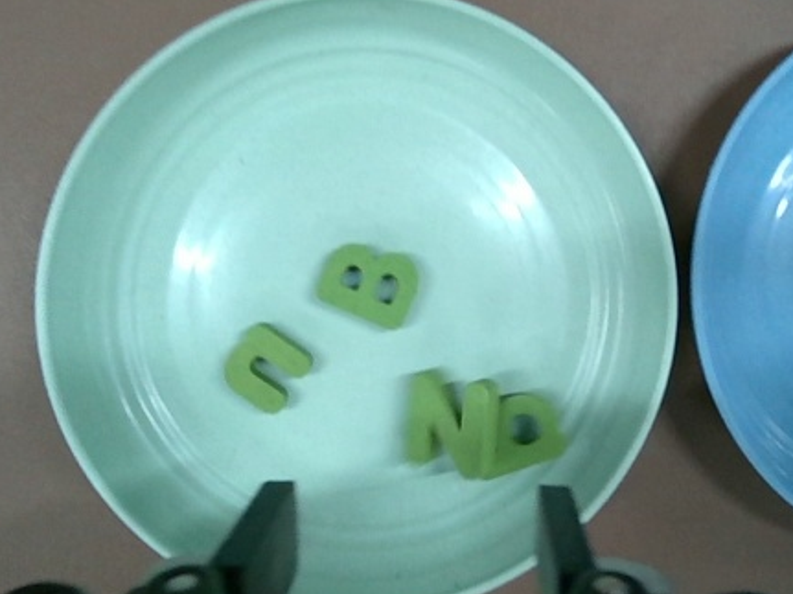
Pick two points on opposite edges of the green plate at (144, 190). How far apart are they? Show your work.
True size ≈ 19.7 cm
Edge pixels: (66, 166), (649, 431)
Size in the image = √((649 - 66)² + (431 - 166)²) = 640 px
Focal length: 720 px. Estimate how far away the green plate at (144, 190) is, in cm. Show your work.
Depth = focal length × true size / size in the image = 720 × 19.7 / 640 = 22.2 cm
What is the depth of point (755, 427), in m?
0.25
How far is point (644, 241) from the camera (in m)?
0.24
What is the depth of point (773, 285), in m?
0.26
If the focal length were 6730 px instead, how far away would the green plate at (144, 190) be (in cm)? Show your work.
Depth = focal length × true size / size in the image = 6730 × 19.7 / 640 = 207.2 cm
